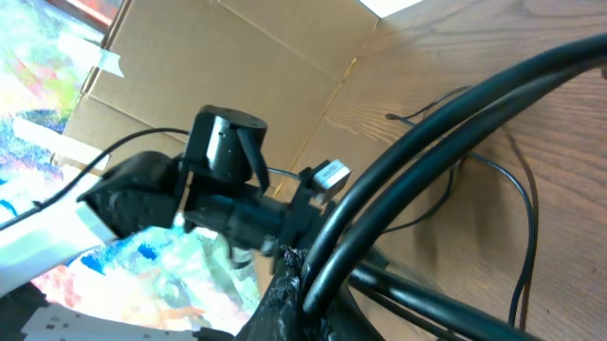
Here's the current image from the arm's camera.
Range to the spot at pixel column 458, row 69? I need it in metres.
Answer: 0.478 m from the camera.
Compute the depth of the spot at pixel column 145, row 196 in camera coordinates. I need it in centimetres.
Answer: Close to 26.8 cm.
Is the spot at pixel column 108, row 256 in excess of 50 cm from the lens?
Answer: yes
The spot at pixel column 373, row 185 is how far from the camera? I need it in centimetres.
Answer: Depth: 7.7 cm.
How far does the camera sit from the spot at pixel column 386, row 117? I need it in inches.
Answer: Looks like 23.8 in.
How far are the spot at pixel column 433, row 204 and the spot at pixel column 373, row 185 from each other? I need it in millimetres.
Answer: Best guess: 356 mm.
